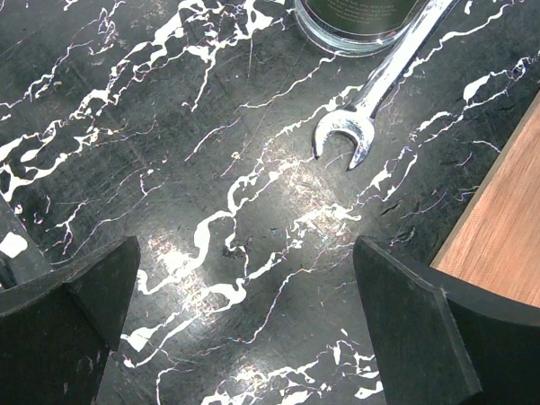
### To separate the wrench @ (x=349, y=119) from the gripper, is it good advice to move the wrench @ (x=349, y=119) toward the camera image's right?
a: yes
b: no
a

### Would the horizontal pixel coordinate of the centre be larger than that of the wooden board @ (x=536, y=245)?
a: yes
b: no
b

